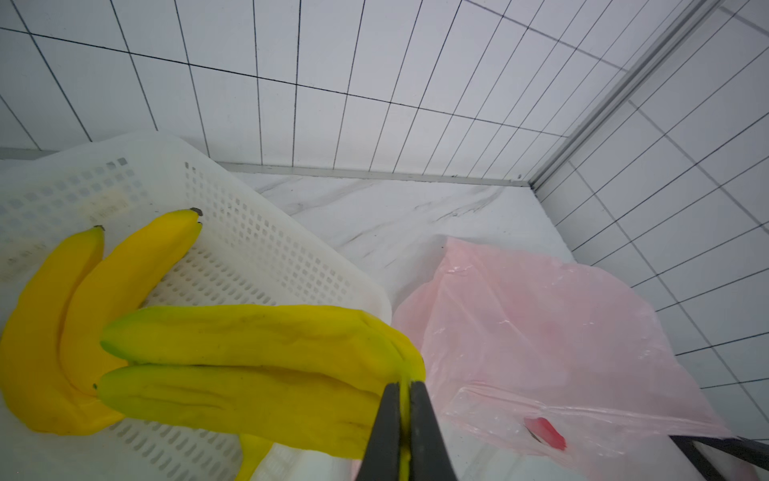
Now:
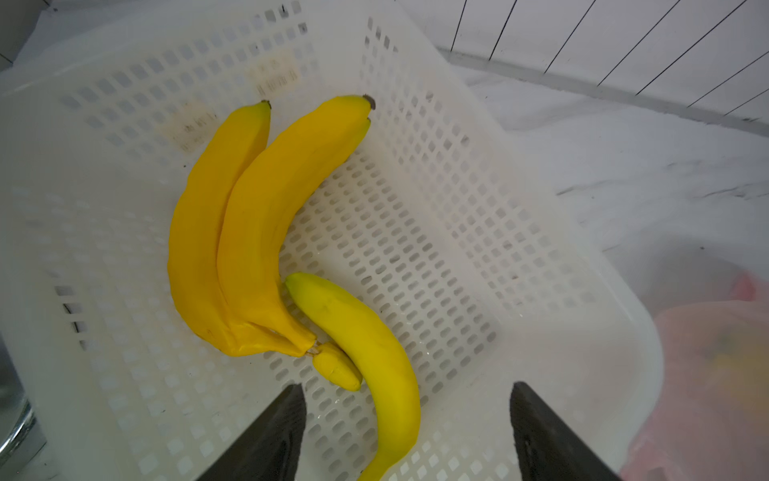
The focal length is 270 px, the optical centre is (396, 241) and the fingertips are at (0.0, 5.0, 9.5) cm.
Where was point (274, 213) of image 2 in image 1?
[116, 307]
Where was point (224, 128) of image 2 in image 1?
[56, 253]
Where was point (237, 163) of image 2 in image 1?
[77, 274]
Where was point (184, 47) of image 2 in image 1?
[13, 200]
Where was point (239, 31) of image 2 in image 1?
[69, 182]
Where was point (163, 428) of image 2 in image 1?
out of view
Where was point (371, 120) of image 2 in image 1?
[202, 222]
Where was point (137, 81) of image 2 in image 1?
out of view
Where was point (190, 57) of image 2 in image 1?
[19, 207]
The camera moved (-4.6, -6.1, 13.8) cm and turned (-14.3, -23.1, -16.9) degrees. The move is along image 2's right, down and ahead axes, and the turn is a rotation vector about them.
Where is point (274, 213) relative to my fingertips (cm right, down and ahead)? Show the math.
Match in image 1: (116, 307)
Lens distortion: small, but non-square pixels can throw off triangulation
Estimated depth ~ 17.9 cm
Right of the camera ~ -8.2 cm
Down from the camera ~ -1.7 cm
Offset = (right, down, depth) - fingertips = (-8.2, -1.7, 17.9) - (0.0, 5.0, 9.5) = (-8.2, -6.7, 8.4) cm
Between the fingers? no
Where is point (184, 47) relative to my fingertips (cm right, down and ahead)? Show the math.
Match in image 1: (13, 200)
Lens distortion: small
With the camera's turn undone = (13, 200) rotated by (14.3, 23.1, 16.9) degrees = (236, 82)
Disparity in x = 236 - 184 = 52 px
Pixels from centre = 236 - 396 = -160 px
Depth = (focal length * move right - pixels from centre * move ahead) / disparity = (270 * (-4.6) - (-160) * 13.8) / 52 = (-1242 - (-2208)) / 52 = 966 / 52 = 18.6 cm
Right of the camera ~ -14.7 cm
Down from the camera ~ -12.6 cm
Offset = (right, down, depth) - fingertips = (-14.7, -12.6, 18.6) - (0.0, 5.0, 9.5) = (-14.7, -17.6, 9.1) cm
Between the fingers? no
